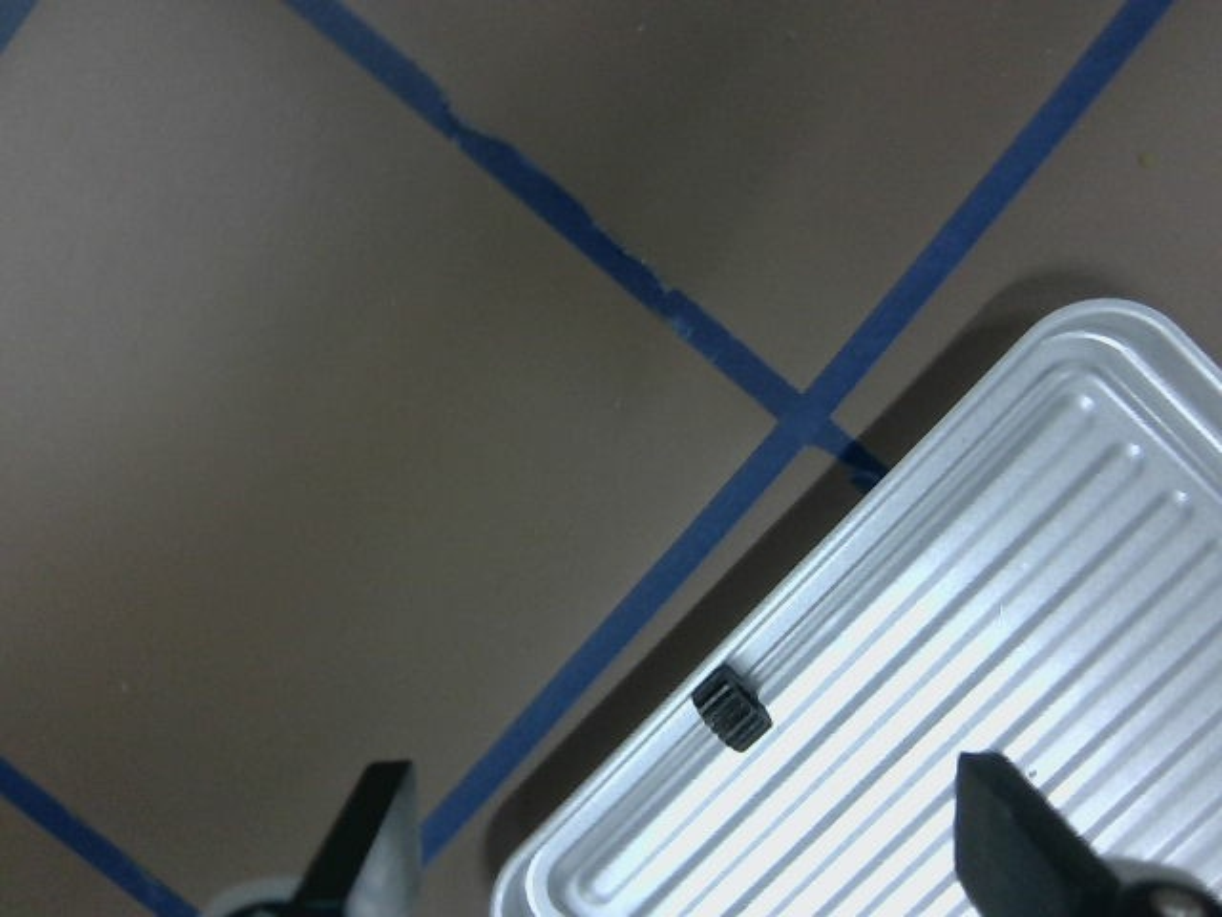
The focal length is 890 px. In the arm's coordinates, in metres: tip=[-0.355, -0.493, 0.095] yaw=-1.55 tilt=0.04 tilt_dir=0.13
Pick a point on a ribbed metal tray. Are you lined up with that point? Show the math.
Ribbed metal tray: at (1016, 597)
Spot straight below the gripper: (658, 632)
Error right in the picture ≈ 0.103 m
Error up in the picture ≈ 0.010 m
Picture right, in the arm's axes = (cos(yaw), sin(yaw)) = (cos(-1.55), sin(-1.55)) = (0.021, -1.000)
Picture up, in the arm's axes = (-sin(yaw), cos(yaw)) = (1.000, 0.021)
Move = error right × picture right + error up × picture up = 0.103 × (0.021, -1.000) + 0.010 × (1.000, 0.021) = (0.012, -0.103) m
New position = tip + move = (-0.355, -0.493) + (0.012, -0.103) = (-0.343, -0.596) m
Distance to move = √(0.012² + (-0.103)²) = 0.104 m
Lined up (within 0.02 m)? 0.104 ≥ 0.02, so no
